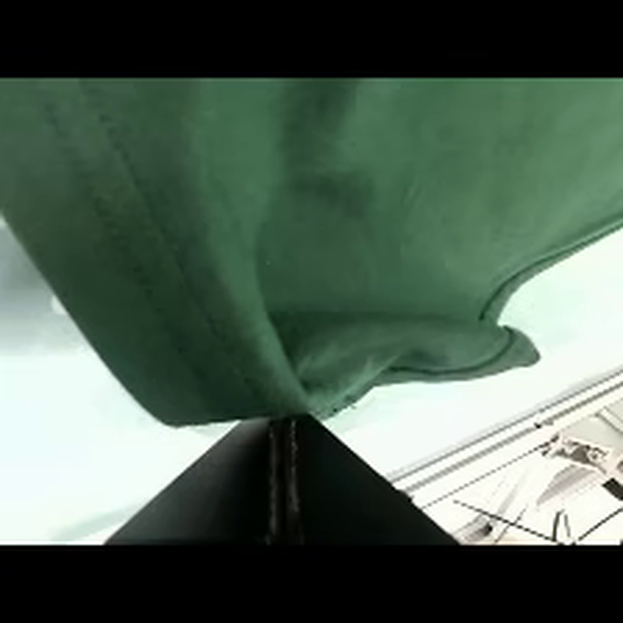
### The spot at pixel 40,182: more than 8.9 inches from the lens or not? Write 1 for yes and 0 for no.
0

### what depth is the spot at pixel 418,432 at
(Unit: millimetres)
Somewhere near 298 millimetres.

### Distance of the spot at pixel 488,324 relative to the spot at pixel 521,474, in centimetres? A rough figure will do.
Roughly 20 centimetres in a straight line.

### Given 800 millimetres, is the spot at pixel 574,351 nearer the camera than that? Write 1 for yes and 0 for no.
1

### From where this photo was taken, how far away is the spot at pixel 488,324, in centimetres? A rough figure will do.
Maybe 26 centimetres.

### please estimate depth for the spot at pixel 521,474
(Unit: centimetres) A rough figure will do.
Estimated at 42 centimetres.

